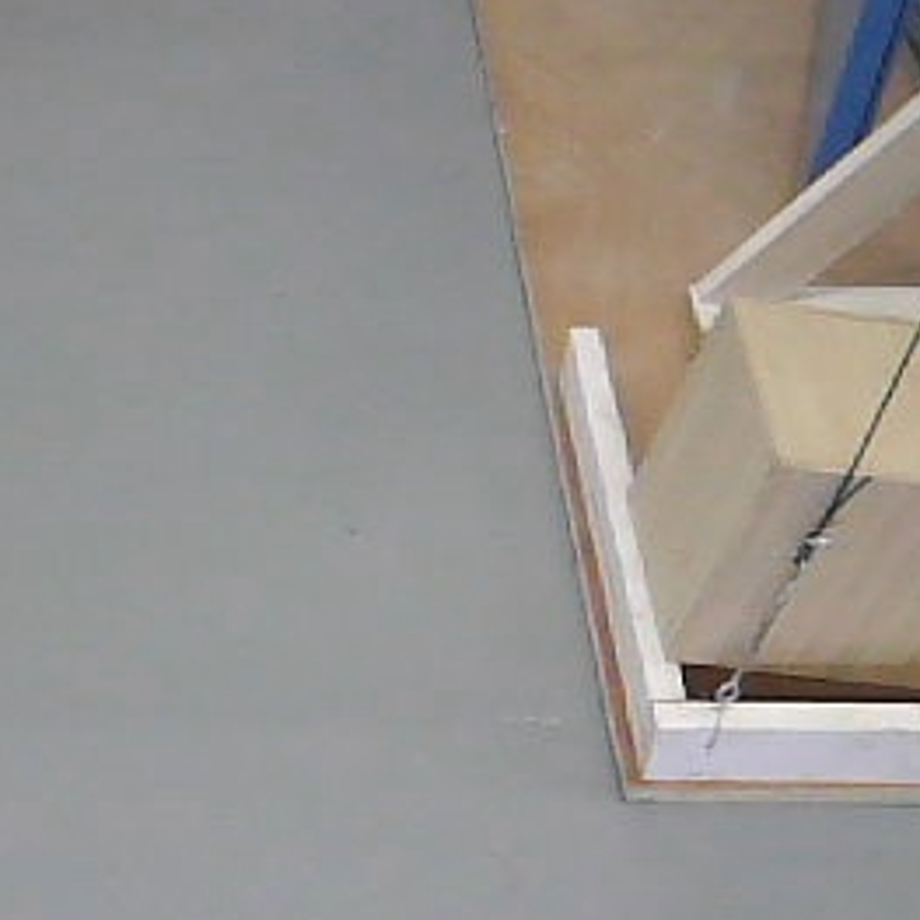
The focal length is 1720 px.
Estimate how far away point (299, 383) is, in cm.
195.5
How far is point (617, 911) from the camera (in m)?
1.490
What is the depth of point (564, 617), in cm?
168.9
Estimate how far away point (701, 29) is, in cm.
233.6
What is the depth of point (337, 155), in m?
2.182
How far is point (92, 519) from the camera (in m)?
1.806
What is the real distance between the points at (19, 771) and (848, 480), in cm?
76.2
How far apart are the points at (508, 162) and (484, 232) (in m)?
0.129
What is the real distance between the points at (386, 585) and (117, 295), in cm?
54.9
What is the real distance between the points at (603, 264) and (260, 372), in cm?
43.5
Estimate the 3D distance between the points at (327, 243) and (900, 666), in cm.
88.8
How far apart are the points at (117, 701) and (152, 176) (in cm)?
84.1
